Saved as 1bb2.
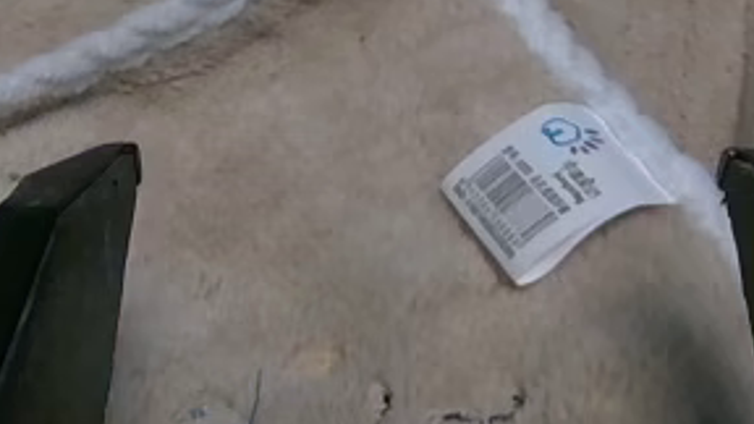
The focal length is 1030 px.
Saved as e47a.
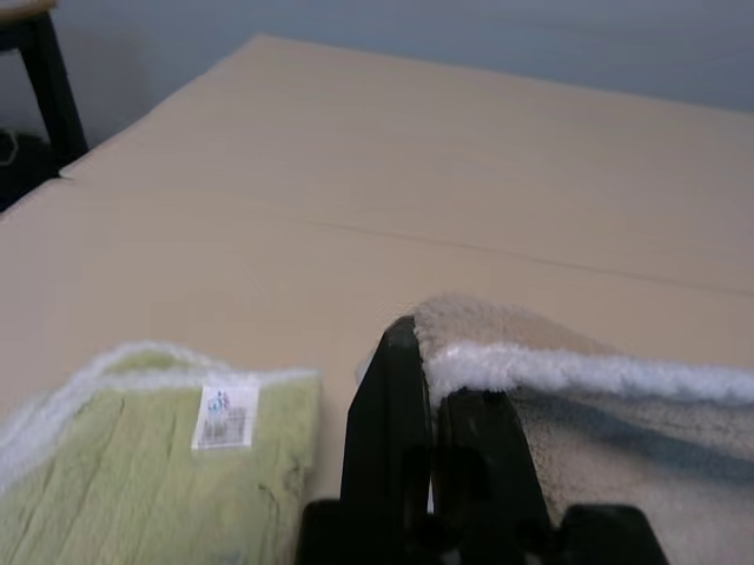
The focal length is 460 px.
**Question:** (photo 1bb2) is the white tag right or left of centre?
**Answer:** right

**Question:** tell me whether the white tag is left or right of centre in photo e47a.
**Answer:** left

